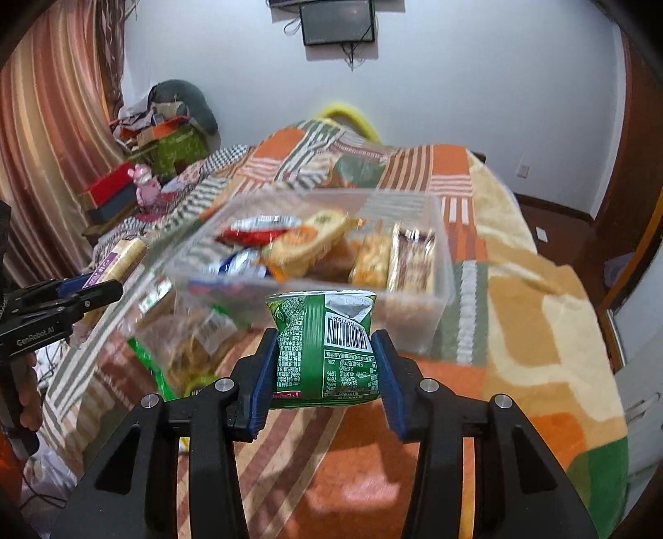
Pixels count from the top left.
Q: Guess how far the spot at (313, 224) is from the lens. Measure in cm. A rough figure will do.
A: About 22 cm.
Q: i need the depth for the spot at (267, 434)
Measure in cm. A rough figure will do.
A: About 16 cm.
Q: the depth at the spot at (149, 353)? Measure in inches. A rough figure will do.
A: About 7 in.
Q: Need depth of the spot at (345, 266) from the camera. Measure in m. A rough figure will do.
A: About 0.23 m.
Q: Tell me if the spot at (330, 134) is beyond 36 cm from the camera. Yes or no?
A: Yes.
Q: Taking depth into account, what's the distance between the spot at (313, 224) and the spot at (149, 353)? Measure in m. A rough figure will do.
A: About 0.18 m.
